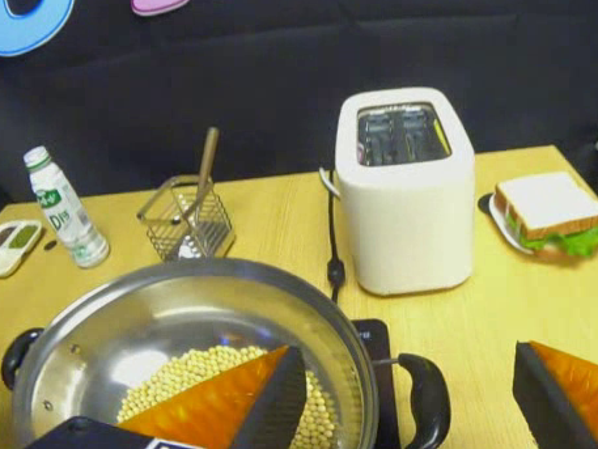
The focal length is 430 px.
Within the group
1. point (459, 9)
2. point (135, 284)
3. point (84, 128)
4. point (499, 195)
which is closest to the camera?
point (135, 284)

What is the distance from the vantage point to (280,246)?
560mm

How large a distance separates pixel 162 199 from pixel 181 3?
396 millimetres

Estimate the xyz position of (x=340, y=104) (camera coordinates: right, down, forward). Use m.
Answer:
(0.072, -0.251, 0.748)

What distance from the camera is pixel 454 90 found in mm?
715

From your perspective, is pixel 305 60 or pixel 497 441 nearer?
pixel 497 441

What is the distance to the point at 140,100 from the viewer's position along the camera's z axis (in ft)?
2.473

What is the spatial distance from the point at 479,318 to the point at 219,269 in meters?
0.247

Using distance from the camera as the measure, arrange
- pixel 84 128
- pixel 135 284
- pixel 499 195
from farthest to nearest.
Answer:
pixel 84 128 > pixel 499 195 > pixel 135 284

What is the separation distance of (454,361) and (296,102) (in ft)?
1.923

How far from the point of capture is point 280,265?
1.733 ft

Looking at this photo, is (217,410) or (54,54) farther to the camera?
(54,54)

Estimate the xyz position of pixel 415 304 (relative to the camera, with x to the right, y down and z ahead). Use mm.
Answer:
(115, 95, 414)

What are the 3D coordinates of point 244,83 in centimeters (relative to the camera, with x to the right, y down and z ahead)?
(-11.0, -28.6, 73.0)

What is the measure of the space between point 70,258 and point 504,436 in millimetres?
655

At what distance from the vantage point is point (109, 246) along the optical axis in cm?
63.1

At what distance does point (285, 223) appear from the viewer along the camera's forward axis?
1.966 ft

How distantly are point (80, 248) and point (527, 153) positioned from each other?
72.2 cm

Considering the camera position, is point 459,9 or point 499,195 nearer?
point 499,195

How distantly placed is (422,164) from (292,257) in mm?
248

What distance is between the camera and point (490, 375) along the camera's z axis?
31.9 centimetres

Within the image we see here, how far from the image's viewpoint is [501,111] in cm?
73.3

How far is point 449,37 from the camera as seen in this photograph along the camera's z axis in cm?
64.8
